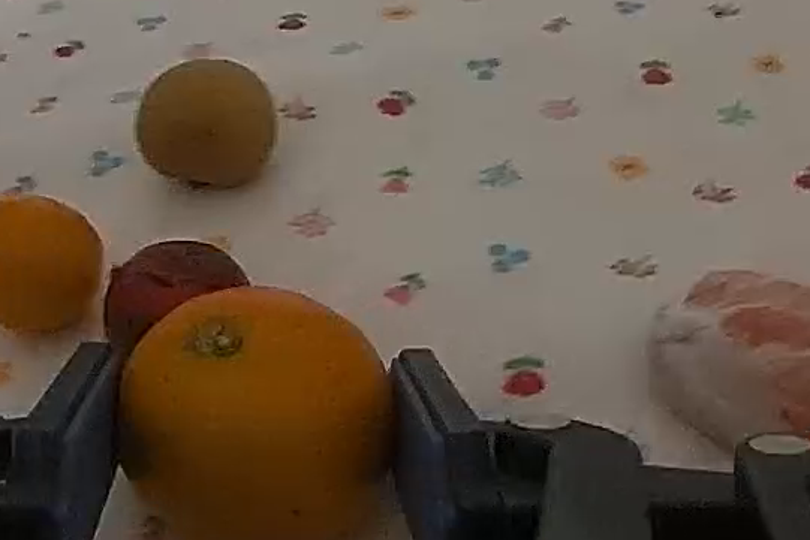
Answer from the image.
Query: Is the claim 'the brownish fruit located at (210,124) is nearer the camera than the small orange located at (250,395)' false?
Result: yes
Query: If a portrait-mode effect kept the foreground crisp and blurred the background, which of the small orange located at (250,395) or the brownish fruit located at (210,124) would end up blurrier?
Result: the brownish fruit
